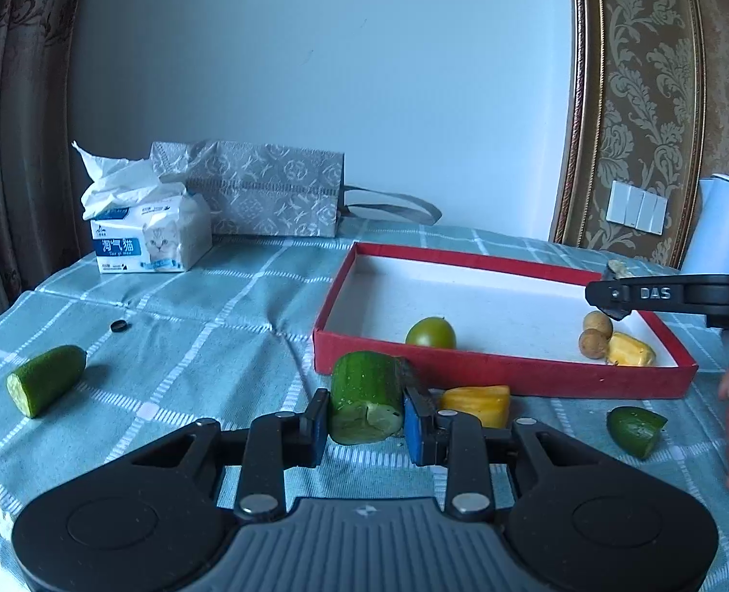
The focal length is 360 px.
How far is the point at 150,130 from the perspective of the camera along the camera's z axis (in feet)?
2.343

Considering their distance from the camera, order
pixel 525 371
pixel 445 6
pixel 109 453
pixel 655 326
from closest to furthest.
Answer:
pixel 109 453, pixel 525 371, pixel 655 326, pixel 445 6

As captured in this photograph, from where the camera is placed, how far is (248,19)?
1.970 ft

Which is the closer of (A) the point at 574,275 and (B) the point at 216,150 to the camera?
(A) the point at 574,275

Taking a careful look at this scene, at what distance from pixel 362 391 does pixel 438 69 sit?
2.372 feet

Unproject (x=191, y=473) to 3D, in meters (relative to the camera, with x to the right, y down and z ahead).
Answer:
(-0.037, 0.038, 0.065)

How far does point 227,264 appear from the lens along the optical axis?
0.398m

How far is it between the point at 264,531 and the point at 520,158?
0.805 m

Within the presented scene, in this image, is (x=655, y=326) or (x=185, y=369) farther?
(x=655, y=326)

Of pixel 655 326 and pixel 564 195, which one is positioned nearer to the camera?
pixel 655 326

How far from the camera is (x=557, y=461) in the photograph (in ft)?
0.254

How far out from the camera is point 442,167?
72.0 centimetres

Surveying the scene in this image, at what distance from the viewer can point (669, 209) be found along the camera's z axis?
0.604m

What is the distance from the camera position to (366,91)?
0.665 metres

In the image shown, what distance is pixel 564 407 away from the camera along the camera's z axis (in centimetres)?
21.6

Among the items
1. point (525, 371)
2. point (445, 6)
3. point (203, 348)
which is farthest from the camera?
point (445, 6)

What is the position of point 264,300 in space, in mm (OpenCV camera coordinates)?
(-91, 3, 322)

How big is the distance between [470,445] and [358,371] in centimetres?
7.0

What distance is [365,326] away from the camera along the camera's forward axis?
0.295 meters

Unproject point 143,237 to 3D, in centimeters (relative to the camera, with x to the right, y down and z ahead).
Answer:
(-24.4, -6.6, 34.2)

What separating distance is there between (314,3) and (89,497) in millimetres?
858

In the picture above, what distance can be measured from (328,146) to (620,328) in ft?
2.099

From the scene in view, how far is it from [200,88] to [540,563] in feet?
3.003
